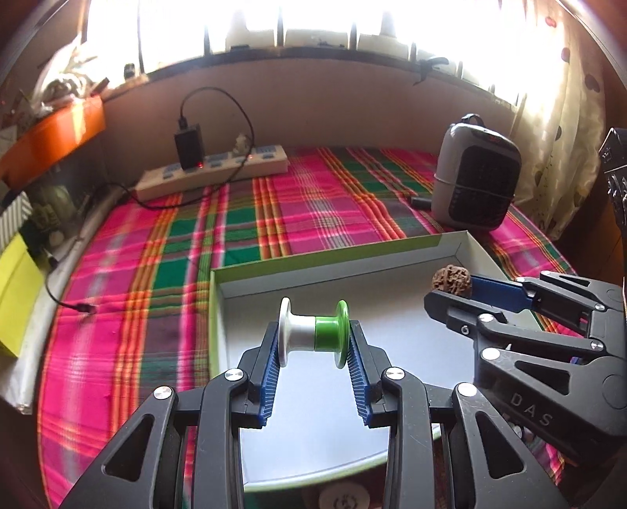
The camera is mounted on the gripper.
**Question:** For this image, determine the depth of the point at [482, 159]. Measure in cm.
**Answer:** 20.1

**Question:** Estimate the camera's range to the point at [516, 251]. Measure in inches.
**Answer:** 9.8

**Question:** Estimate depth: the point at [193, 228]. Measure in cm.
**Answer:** 25.8

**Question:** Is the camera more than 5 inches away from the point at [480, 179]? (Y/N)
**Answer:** Y

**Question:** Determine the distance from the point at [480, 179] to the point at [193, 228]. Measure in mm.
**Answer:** 341

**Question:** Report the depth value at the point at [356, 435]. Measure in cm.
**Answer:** 12.0

